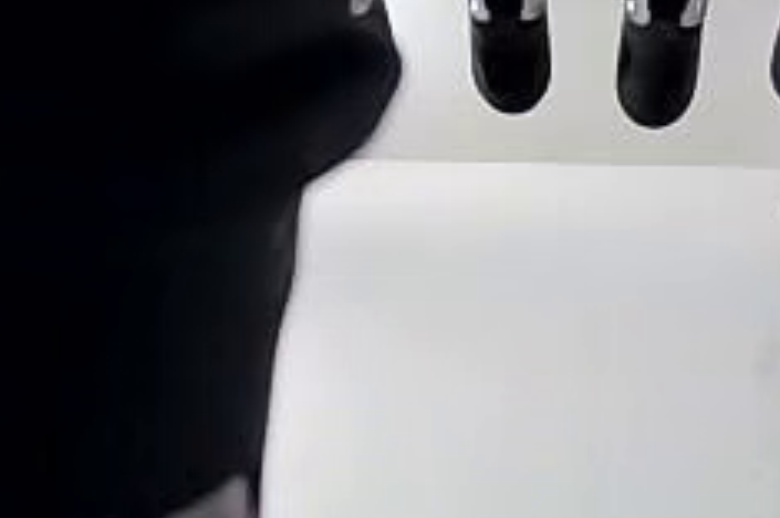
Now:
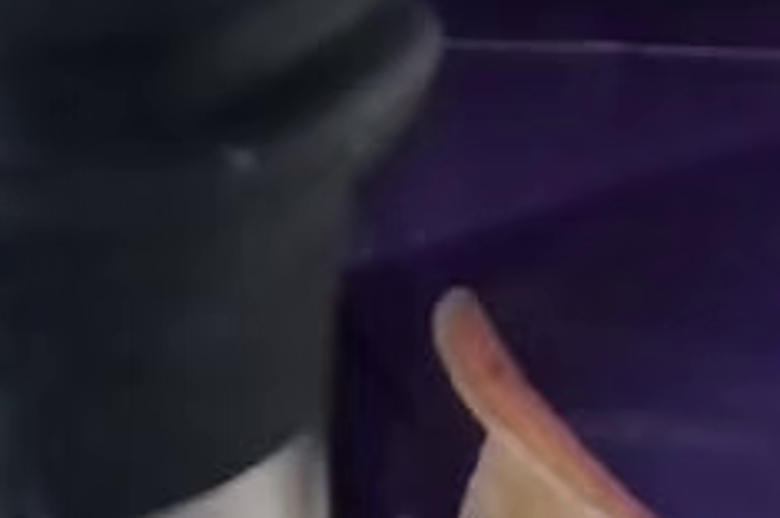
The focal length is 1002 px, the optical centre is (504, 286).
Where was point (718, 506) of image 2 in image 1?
out of view
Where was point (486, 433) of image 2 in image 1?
out of view
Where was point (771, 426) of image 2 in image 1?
out of view
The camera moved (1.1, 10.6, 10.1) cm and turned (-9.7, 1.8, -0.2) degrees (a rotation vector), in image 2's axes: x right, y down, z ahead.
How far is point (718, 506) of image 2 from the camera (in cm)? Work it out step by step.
In image 1: out of view, so can't triangulate
Depth ≈ 8.1 cm
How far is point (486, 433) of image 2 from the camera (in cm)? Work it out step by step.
In image 1: out of view, so can't triangulate
Depth ≈ 8.2 cm
